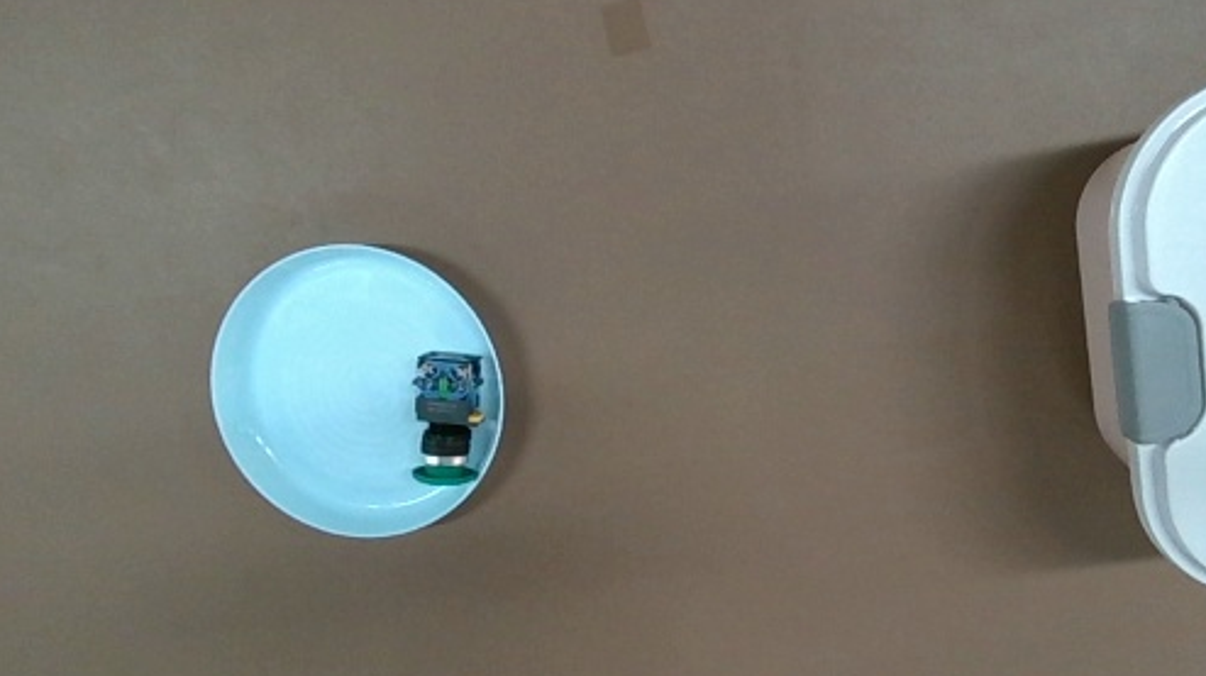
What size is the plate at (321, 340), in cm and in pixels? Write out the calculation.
Real span ≈ 18.4 cm
Opposite edges: (357, 245), (357, 535)
Span in pixels = 535 − 245 = 290 px
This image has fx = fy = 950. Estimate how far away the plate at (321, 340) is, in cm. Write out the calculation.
Depth = focal length × real span / span in pixels = 950 × 18.4 / 290 = 60.3 cm
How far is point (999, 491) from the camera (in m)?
0.586
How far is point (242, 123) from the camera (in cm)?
57.3
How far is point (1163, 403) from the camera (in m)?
0.417
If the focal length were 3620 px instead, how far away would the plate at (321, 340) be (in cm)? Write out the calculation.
Depth = focal length × real span / span in pixels = 3620 × 18.4 / 290 = 229.7 cm
